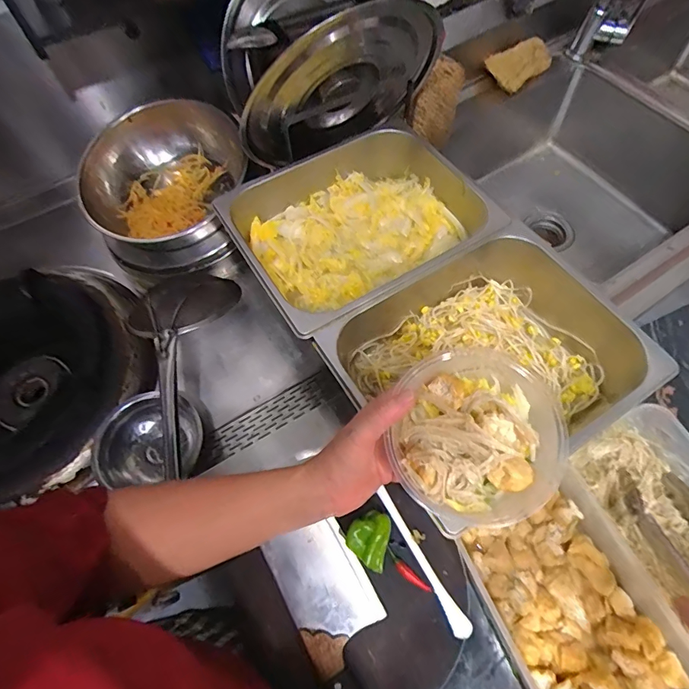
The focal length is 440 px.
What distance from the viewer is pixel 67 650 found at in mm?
212

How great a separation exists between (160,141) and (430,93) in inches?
18.55

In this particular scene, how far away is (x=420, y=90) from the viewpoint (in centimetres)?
71.0

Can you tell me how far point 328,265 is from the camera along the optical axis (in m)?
0.642

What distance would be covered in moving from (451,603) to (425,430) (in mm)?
212

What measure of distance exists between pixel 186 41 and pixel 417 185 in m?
0.401

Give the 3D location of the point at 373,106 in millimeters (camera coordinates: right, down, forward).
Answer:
(46, -373, 689)

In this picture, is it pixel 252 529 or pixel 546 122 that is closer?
pixel 252 529

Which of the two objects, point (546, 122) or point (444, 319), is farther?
point (546, 122)

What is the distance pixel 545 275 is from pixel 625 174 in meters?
0.718

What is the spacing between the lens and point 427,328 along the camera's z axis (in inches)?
23.65

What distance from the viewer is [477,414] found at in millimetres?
390

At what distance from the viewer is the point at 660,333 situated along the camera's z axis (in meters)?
0.635

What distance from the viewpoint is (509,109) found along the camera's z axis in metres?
0.892

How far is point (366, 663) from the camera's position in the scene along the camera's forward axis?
431 millimetres

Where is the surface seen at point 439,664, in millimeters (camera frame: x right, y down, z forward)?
(95, 319, 438)

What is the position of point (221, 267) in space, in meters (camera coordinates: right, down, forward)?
(-0.207, -0.130, 0.740)

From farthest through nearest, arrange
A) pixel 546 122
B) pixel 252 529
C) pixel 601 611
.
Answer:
1. pixel 546 122
2. pixel 601 611
3. pixel 252 529

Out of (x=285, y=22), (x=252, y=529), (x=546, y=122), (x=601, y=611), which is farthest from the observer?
(x=546, y=122)

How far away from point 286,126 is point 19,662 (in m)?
0.589

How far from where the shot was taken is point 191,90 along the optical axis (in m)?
0.792

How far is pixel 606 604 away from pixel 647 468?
0.164 meters

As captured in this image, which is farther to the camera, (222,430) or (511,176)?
(511,176)
